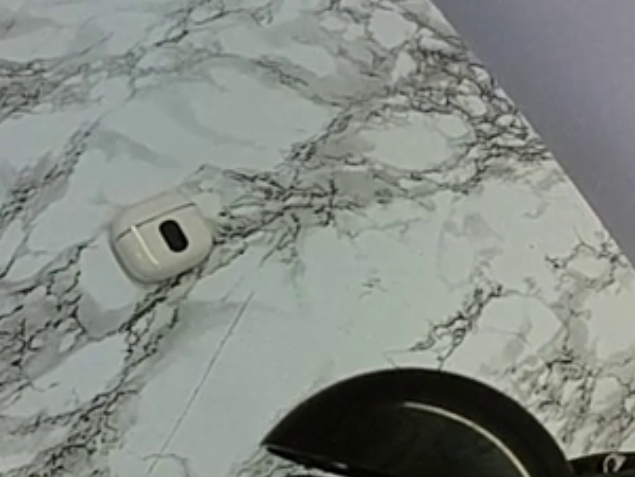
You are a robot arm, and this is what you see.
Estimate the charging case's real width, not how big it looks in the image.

5.4 centimeters

